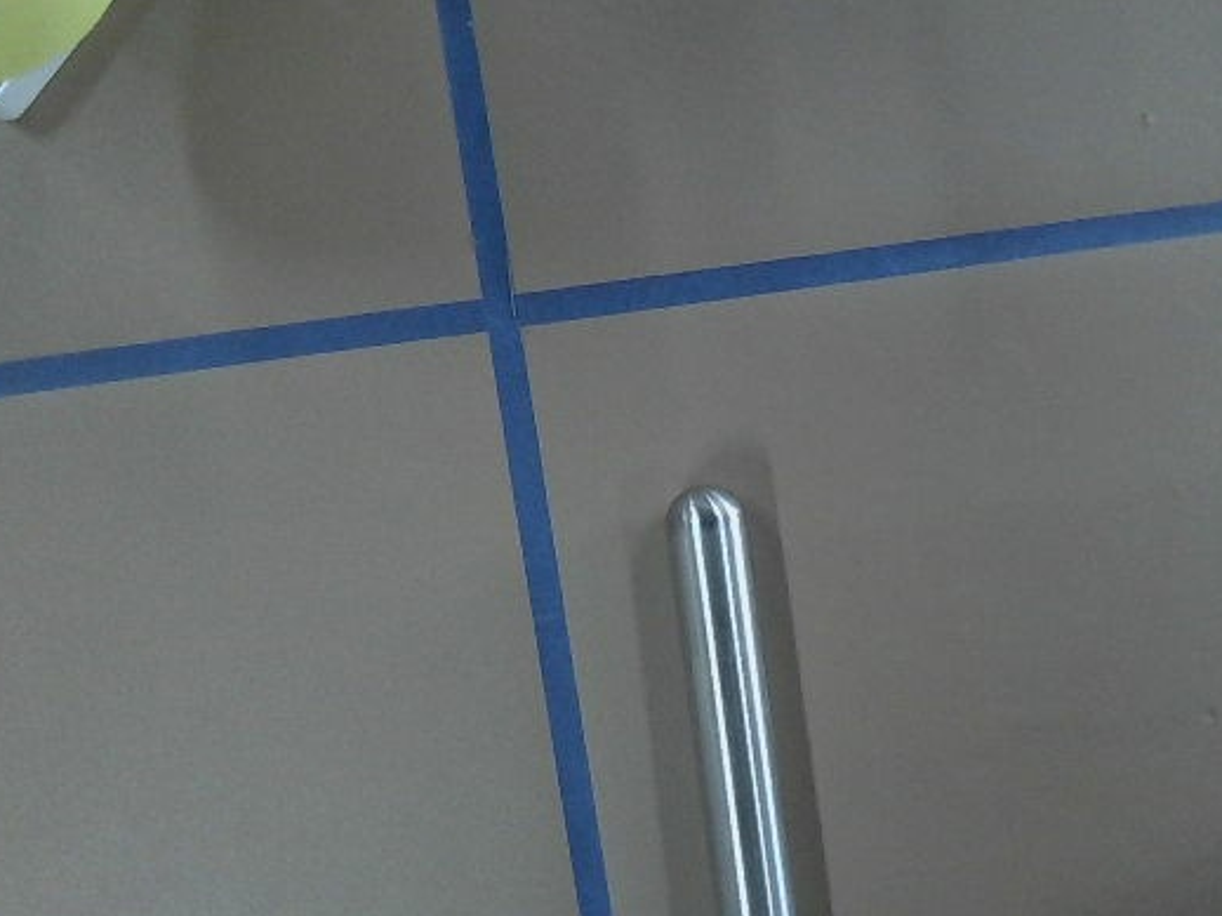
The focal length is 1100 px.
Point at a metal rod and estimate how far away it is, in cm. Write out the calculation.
Pixel: (707, 530)
Endpoints: (704, 775), (774, 766)
Apparent span = √((774 - 704)² + (775 - 766)²) = 71 px
True span ≈ 2.2 cm
Depth = focal length × true span / apparent span = 1100 × 2.2 / 71 = 34.1 cm
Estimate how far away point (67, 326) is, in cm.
31.4
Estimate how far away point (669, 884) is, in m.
0.342
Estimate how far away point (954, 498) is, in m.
0.343
